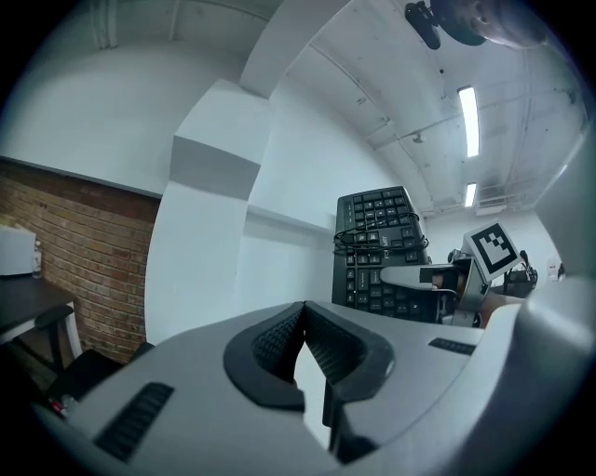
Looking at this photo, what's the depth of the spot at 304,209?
I'd say 36.8 in.

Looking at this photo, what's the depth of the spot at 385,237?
I'd say 8.2 in.

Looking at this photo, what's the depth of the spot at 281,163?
I'd say 34.3 in.

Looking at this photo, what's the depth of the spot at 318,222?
I'd say 39.0 in.

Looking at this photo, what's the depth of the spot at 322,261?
I'd say 46.6 in.

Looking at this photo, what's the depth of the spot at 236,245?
I'd say 25.5 in.

